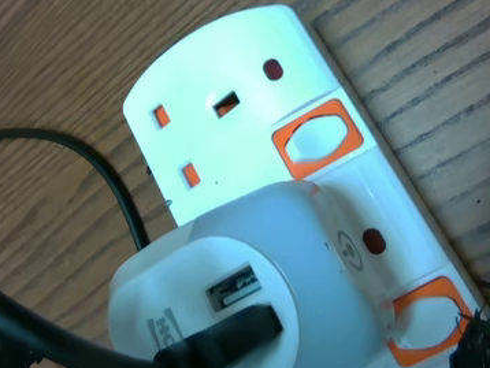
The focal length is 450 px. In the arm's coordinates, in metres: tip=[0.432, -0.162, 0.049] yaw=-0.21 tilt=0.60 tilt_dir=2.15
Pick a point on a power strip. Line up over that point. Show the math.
Power strip: pixel (247, 116)
Where the gripper would land: (244, 341)
Error right in the picture: about -0.015 m
Error up in the picture: about 0.052 m
Picture right, in the arm's axes = (cos(yaw), sin(yaw)) = (cos(-0.21), sin(-0.21)) = (0.978, -0.208)
Picture up, in the arm's axes = (-sin(yaw), cos(yaw)) = (0.208, 0.978)
Move = error right * picture right + error up * picture up = -0.015 * (0.978, -0.208) + 0.052 * (0.208, 0.978) = (-0.004, 0.054) m
Goal = tip + move = (0.432, -0.162) + (-0.004, 0.054) = (0.428, -0.108) m
Distance to move = sqrt((-0.004)^2 + 0.054^2) = 0.054 m
Lined up before the move (within 0.02 m)? 0.054 >= 0.02, so no
